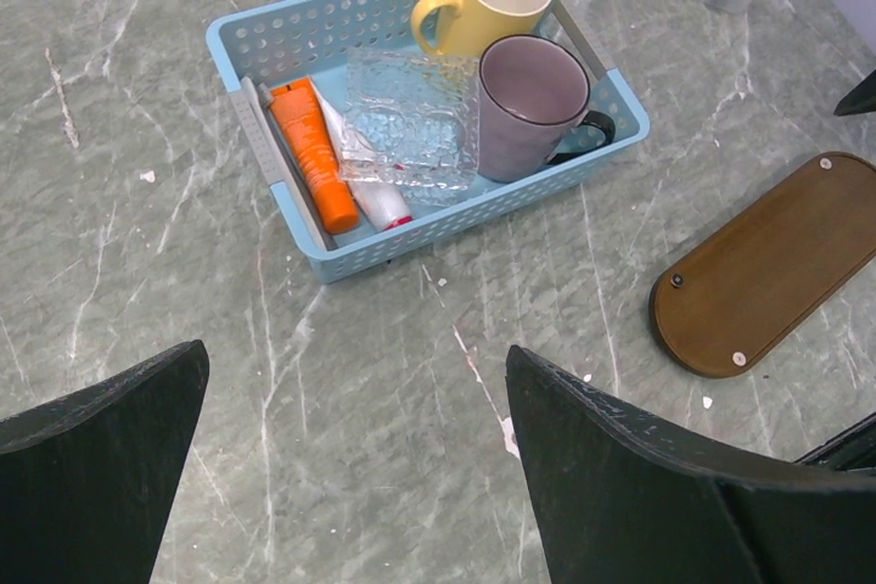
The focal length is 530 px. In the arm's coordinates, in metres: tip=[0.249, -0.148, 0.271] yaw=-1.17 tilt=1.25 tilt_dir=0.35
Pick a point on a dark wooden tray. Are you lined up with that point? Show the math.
Dark wooden tray: at (740, 291)
Where the gripper would land, going straight down: (318, 438)
Error right in the image ≈ 0.349 m
Error up in the image ≈ 0.125 m
Image right, in the arm's axes = (cos(yaw), sin(yaw)) = (cos(-1.17), sin(-1.17)) = (0.390, -0.921)
Image up, in the arm's axes = (-sin(yaw), cos(yaw)) = (0.921, 0.390)
Move = error right × image right + error up × image up = 0.349 × (0.390, -0.921) + 0.125 × (0.921, 0.390) = (0.251, -0.273) m
Goal = tip + move = (0.249, -0.148) + (0.251, -0.273) = (0.500, -0.421) m
Distance to move = √(0.251² + (-0.273)²) = 0.371 m
Lined up (within 0.02 m)? 0.371 ≥ 0.02, so no
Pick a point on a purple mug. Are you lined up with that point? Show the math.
Purple mug: at (537, 91)
Where the gripper would land, going straight down: (318, 438)
Error right in the image ≈ 0.163 m
Error up in the image ≈ 0.273 m
Image right, in the arm's axes = (cos(yaw), sin(yaw)) = (cos(-1.17), sin(-1.17)) = (0.390, -0.921)
Image up, in the arm's axes = (-sin(yaw), cos(yaw)) = (0.921, 0.390)
Move = error right × image right + error up × image up = 0.163 × (0.390, -0.921) + 0.273 × (0.921, 0.390) = (0.315, -0.044) m
Goal = tip + move = (0.249, -0.148) + (0.315, -0.044) = (0.564, -0.192) m
Distance to move = √(0.315² + (-0.044)²) = 0.318 m
Lined up (within 0.02 m)? 0.318 ≥ 0.02, so no
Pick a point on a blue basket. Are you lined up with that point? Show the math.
Blue basket: at (281, 41)
Where the gripper would land, going straight down: (318, 438)
Error right in the image ≈ -0.048 m
Error up in the image ≈ 0.312 m
Image right, in the arm's axes = (cos(yaw), sin(yaw)) = (cos(-1.17), sin(-1.17)) = (0.390, -0.921)
Image up, in the arm's axes = (-sin(yaw), cos(yaw)) = (0.921, 0.390)
Move = error right × image right + error up × image up = -0.048 × (0.390, -0.921) + 0.312 × (0.921, 0.390) = (0.269, 0.166) m
Goal = tip + move = (0.249, -0.148) + (0.269, 0.166) = (0.518, 0.018) m
Distance to move = √(0.269² + 0.166²) = 0.316 m
Lined up (within 0.02 m)? 0.316 ≥ 0.02, so no
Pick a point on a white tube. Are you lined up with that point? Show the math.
White tube: at (378, 197)
Where the gripper would land, going straight down: (318, 438)
Error right in the image ≈ 0.038 m
Error up in the image ≈ 0.184 m
Image right, in the arm's axes = (cos(yaw), sin(yaw)) = (cos(-1.17), sin(-1.17)) = (0.390, -0.921)
Image up, in the arm's axes = (-sin(yaw), cos(yaw)) = (0.921, 0.390)
Move = error right × image right + error up × image up = 0.038 × (0.390, -0.921) + 0.184 × (0.921, 0.390) = (0.184, 0.037) m
Goal = tip + move = (0.249, -0.148) + (0.184, 0.037) = (0.433, -0.111) m
Distance to move = √(0.184² + 0.037²) = 0.188 m
Lined up (within 0.02 m)? 0.188 ≥ 0.02, so no
